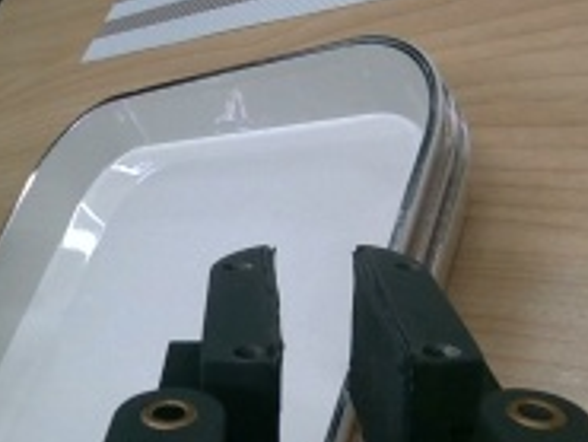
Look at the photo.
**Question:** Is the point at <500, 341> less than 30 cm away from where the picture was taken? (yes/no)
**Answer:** yes

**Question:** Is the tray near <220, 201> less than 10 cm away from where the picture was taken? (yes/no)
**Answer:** no

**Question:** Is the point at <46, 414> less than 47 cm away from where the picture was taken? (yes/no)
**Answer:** yes

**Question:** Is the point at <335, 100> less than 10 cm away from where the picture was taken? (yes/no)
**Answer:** no

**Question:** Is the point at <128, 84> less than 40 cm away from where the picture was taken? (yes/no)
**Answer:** yes

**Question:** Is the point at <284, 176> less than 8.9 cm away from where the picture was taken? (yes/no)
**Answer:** no

